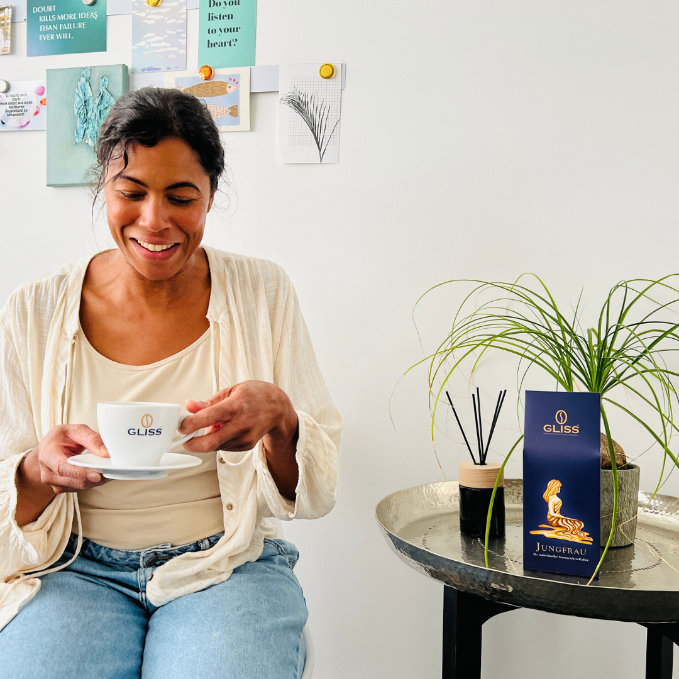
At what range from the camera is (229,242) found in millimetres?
1403

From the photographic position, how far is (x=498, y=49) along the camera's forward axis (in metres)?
1.25

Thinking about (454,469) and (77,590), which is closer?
(77,590)

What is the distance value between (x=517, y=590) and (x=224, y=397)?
0.42 meters

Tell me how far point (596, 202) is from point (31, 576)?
1.18 m

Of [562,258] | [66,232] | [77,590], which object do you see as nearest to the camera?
[77,590]

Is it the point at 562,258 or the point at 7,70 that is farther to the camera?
the point at 7,70

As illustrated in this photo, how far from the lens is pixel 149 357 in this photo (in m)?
0.97

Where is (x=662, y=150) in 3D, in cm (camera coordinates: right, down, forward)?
(63, -37, 119)

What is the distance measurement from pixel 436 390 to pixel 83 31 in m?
1.17

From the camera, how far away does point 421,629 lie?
1.32m

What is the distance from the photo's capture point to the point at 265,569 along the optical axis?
926 millimetres

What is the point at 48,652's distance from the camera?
2.41 ft

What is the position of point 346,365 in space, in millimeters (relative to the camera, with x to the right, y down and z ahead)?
(15, 57, 1346)

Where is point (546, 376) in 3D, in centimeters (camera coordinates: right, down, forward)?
(42, 8, 125)

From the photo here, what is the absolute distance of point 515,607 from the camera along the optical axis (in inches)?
31.3

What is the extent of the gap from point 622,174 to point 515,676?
1058 mm

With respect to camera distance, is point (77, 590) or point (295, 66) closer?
point (77, 590)

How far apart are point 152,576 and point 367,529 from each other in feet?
1.92

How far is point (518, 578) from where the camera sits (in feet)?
2.36

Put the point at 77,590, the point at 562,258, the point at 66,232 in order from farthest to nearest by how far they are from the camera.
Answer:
the point at 66,232, the point at 562,258, the point at 77,590

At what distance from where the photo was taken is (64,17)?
1.45 meters

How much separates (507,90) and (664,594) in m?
0.97
